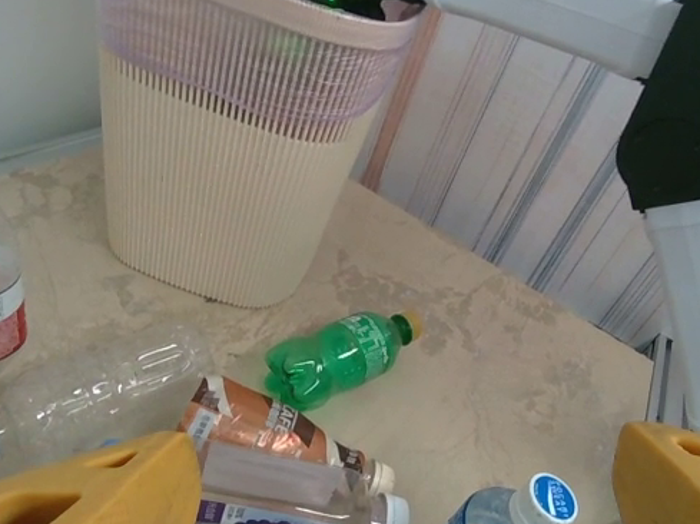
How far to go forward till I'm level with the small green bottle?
Roughly 30.3cm
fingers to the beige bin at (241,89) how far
Roughly 35.8cm
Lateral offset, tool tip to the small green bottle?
Left: 5.7cm
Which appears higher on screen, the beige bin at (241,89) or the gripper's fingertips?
The beige bin at (241,89)
